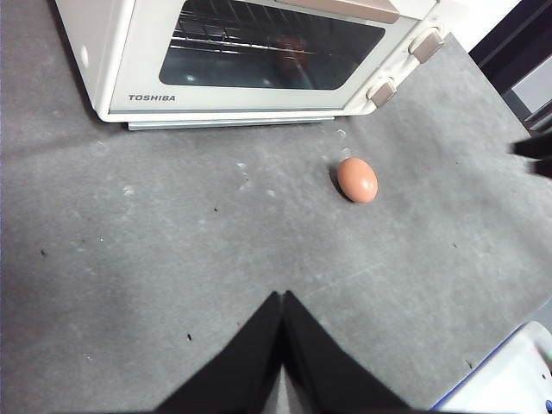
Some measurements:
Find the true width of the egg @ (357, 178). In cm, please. A grasp on the egg @ (357, 178) requires a jaw opening of about 4.6 cm.
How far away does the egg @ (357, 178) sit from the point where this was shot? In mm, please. Relative to the camera, the egg @ (357, 178) sits at a depth of 469 mm.
